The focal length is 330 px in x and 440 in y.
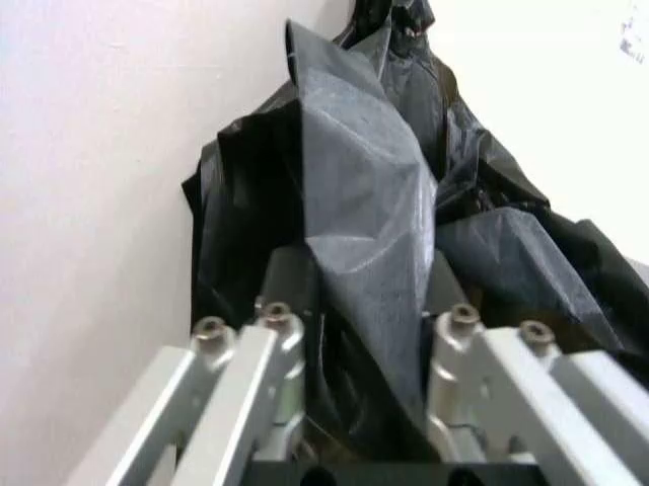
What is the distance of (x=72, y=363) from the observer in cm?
22.6

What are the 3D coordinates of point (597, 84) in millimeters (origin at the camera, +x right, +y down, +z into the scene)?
(432, -189, 517)

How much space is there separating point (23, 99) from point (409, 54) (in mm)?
240

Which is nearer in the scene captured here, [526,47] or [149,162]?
[149,162]

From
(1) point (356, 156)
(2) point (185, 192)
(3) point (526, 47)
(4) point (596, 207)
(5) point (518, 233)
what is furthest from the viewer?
(4) point (596, 207)

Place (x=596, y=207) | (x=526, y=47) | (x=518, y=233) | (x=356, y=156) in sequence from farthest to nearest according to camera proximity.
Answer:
1. (x=596, y=207)
2. (x=526, y=47)
3. (x=518, y=233)
4. (x=356, y=156)

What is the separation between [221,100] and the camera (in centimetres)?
23.1

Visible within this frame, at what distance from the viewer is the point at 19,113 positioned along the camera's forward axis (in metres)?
0.177

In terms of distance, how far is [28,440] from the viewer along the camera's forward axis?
225 millimetres

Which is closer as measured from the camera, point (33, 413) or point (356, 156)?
point (356, 156)

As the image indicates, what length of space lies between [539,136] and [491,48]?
16.7 centimetres

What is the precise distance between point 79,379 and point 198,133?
0.511 ft

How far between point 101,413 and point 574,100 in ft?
2.133

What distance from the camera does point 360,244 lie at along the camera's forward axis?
0.111 metres

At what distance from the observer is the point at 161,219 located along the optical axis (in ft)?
0.759

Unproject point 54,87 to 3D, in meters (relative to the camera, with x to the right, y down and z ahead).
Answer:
(-0.150, -0.066, 0.182)

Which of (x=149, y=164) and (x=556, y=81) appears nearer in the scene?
(x=149, y=164)

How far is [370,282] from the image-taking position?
10.8 cm

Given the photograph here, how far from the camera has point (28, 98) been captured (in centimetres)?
17.8

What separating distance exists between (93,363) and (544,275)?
0.294 m

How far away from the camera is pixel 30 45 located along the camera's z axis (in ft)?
0.566

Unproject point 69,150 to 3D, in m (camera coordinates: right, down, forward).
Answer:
(-0.150, -0.042, 0.193)

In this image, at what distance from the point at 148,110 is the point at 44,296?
110 mm
